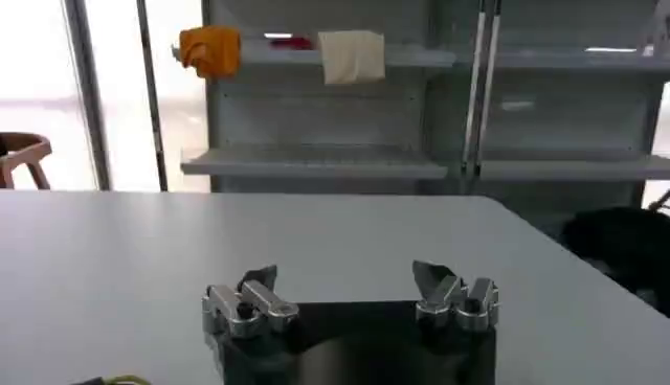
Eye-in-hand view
(1) How much distance lies between pixel (333,149) and pixel (42,90), point to point (m)? A rough figure will do. Just the number.
Solution: 1.5
(2) What's the distance to pixel (570,67) from the camera position (m)? A rough figure will do. Just the number.
Solution: 1.1
(3) Based on this photo, what's the distance between pixel (648,174) and pixel (17,158) (m)? A rough figure will do. Just the number.
Solution: 2.3
(4) is pixel (387,161) further away than 0.6 m from cam
Solution: yes
(5) Distance from camera to pixel (42,90): does it exceed 2.6 m?
Solution: no
(6) What depth would a depth sensor at the camera report for pixel (17,158) (m)? A rough figure will do. Just the number.
Solution: 1.3
